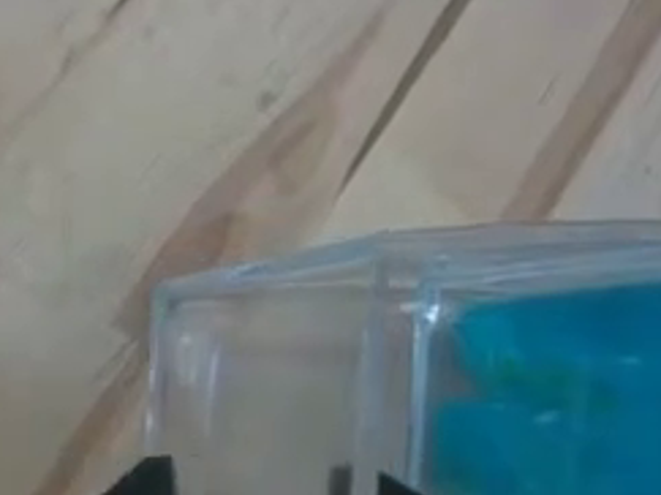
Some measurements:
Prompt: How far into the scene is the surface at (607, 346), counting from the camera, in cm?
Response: 13.5 cm from the camera.

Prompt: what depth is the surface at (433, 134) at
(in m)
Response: The surface at (433, 134) sits about 0.192 m away.

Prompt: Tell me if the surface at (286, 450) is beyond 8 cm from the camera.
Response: Yep.

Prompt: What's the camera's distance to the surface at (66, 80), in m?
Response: 0.156 m from the camera.

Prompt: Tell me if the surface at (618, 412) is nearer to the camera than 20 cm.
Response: Yep.

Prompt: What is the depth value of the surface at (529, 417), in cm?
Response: About 14.2 cm.

